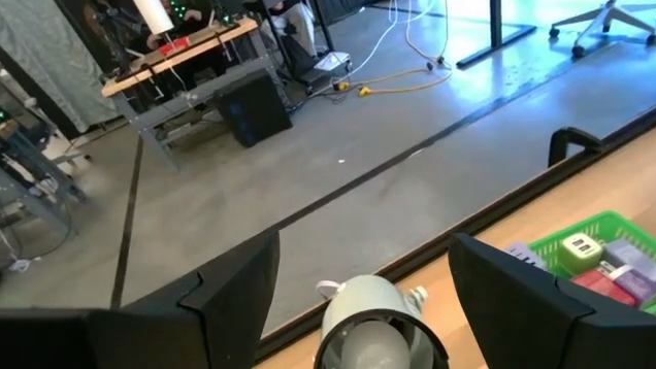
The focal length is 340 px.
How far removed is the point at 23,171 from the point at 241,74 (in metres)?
2.069

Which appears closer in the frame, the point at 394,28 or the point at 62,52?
the point at 394,28

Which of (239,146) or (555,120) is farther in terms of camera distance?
(239,146)

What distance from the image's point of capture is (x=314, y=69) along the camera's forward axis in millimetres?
3254

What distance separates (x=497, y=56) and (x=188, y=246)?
104.45 inches

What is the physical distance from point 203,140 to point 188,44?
3.160 feet

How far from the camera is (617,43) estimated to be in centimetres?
220.7

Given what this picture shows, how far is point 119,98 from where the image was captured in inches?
99.38

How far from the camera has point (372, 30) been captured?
3964mm

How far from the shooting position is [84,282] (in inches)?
84.86

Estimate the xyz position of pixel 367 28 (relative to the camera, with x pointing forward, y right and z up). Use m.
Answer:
(4.066, 0.484, 1.905)

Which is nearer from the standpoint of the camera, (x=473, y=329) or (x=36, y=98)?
(x=473, y=329)

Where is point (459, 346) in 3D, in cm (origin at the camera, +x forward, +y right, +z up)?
(39.1, 15.6, -19.3)

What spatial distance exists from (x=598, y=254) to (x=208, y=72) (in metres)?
2.992

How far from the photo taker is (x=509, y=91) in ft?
7.243

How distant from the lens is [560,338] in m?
0.060

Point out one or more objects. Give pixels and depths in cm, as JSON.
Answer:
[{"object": "white roll", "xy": [380, 328], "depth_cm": 28.6}]

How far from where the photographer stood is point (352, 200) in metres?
1.902
